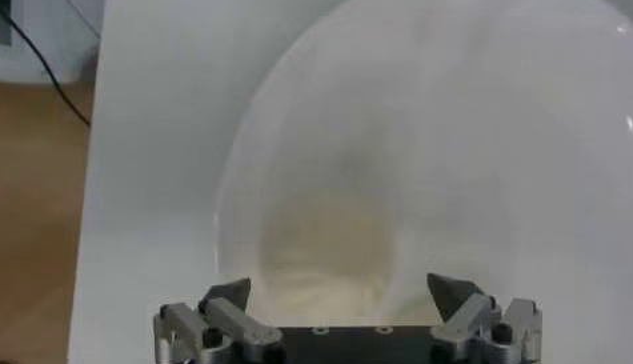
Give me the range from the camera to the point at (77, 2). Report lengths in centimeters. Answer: Estimated at 74.7cm.
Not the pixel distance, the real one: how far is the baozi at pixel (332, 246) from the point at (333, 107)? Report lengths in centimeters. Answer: Around 8.2cm, point to point.
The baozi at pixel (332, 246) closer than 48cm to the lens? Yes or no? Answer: yes
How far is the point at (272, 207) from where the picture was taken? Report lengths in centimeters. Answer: 25.8cm or so.
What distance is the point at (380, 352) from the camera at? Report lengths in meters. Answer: About 0.148m from the camera.
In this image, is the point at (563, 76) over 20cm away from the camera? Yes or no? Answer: yes
